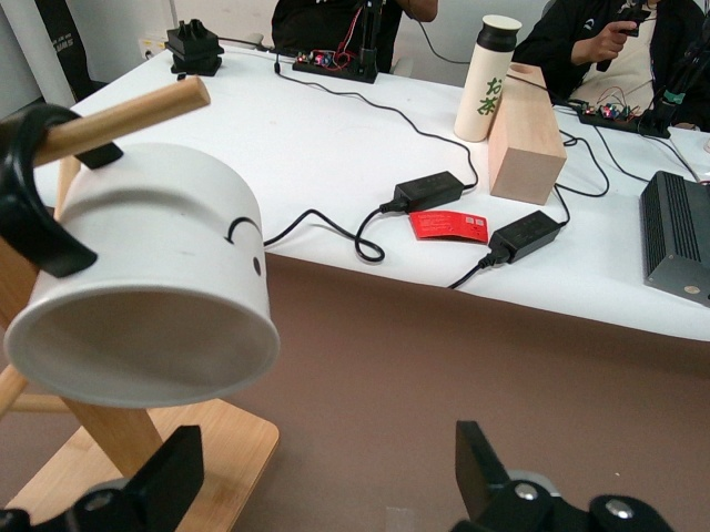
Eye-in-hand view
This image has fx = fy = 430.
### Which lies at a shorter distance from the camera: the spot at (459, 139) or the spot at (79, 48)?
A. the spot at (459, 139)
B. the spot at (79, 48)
A. the spot at (459, 139)

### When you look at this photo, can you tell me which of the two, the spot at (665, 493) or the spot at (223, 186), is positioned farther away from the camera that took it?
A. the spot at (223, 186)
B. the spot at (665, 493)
B. the spot at (665, 493)

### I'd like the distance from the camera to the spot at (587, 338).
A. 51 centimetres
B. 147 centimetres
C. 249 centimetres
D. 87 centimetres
A. 51 centimetres

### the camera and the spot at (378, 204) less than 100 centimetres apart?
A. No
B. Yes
B. Yes

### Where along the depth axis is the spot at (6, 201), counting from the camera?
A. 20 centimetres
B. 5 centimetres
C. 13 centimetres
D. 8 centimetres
C. 13 centimetres

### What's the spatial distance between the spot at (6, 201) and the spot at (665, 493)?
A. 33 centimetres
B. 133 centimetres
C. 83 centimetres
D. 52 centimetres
D. 52 centimetres

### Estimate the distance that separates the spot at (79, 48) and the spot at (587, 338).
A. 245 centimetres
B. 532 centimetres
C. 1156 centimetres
A. 245 centimetres

